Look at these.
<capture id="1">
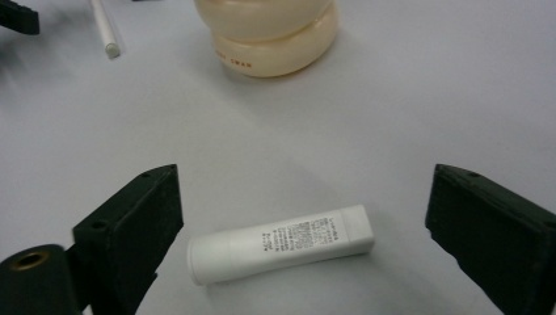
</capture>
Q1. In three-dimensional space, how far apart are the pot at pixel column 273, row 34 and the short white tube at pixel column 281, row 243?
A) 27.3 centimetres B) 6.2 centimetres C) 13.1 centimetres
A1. C

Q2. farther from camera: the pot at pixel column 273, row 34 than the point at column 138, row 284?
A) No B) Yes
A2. B

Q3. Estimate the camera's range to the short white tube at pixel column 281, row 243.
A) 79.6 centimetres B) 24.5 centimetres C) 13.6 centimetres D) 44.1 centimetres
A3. C

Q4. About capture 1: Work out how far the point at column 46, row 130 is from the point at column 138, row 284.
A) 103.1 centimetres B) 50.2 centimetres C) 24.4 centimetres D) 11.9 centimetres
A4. C

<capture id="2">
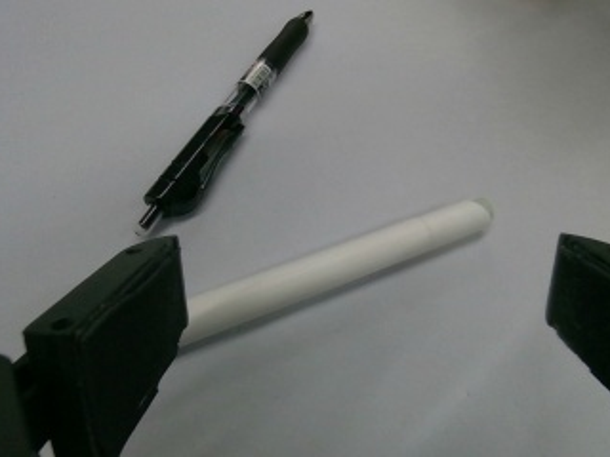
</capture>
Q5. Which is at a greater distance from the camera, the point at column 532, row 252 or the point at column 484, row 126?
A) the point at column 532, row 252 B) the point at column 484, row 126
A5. B

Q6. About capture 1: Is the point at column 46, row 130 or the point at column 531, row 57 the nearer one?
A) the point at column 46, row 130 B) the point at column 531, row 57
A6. B

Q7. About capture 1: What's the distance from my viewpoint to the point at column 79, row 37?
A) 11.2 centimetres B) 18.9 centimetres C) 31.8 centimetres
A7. C

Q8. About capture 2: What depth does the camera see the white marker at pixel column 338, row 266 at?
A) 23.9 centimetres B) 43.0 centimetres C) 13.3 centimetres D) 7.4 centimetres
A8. C

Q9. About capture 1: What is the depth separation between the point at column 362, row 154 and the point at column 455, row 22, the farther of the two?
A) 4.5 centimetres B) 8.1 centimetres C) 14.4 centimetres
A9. A

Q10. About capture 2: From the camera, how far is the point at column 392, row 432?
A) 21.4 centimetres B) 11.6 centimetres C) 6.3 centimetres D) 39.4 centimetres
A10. B

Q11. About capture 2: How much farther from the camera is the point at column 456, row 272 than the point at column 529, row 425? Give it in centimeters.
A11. 2.6 centimetres.

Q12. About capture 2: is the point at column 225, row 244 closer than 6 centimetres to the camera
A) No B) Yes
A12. A

